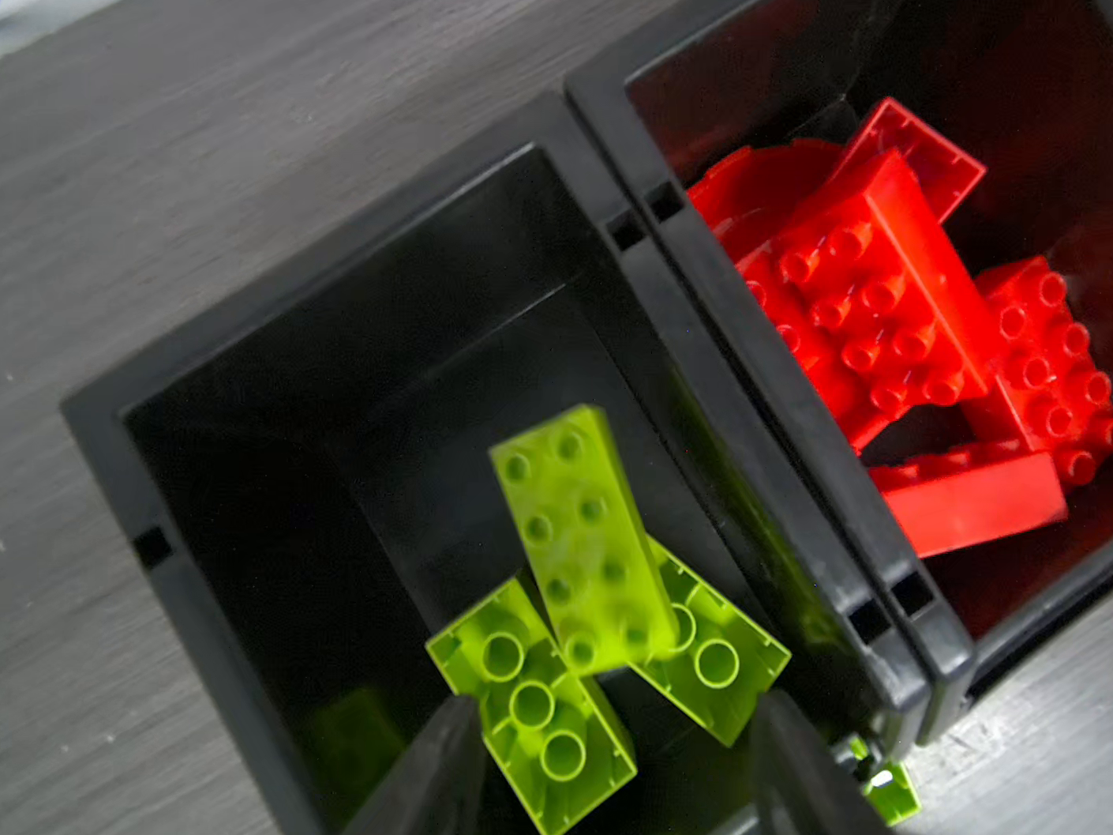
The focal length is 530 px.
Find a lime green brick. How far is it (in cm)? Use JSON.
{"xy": [727, 661], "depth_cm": 15.8}
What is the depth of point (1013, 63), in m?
0.137
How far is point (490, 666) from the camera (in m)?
0.155
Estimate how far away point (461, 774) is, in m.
0.087
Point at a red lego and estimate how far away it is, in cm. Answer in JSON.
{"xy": [968, 497], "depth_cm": 15.2}
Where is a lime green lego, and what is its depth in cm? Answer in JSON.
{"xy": [553, 731], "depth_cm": 15.5}
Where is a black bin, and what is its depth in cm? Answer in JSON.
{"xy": [1037, 65], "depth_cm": 13.3}
